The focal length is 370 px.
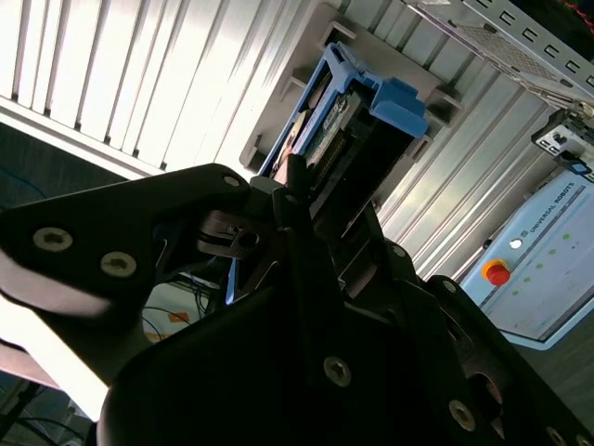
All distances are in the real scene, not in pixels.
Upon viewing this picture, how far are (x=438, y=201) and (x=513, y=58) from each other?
0.23 m

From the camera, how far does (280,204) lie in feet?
0.36

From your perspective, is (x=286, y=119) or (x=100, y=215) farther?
(x=286, y=119)

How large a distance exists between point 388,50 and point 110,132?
1.207ft

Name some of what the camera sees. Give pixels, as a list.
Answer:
- disk [348,111]

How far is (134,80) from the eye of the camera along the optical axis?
1.480 ft

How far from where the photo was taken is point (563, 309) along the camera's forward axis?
23.42 inches

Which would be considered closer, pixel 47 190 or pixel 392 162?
pixel 392 162

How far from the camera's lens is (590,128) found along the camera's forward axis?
13.51 inches

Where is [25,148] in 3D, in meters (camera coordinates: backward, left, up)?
(-1.389, 1.035, 0.278)

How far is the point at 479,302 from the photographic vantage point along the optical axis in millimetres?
566

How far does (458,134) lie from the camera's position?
0.47 metres

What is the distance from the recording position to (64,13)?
41.5 centimetres

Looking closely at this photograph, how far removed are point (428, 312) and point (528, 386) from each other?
3.1 cm

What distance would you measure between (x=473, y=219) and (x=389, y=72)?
252 mm

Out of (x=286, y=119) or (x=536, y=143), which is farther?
(x=286, y=119)

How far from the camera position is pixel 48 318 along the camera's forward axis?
0.221 ft

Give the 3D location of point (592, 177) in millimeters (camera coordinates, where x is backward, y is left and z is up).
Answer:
(-367, -299, 43)
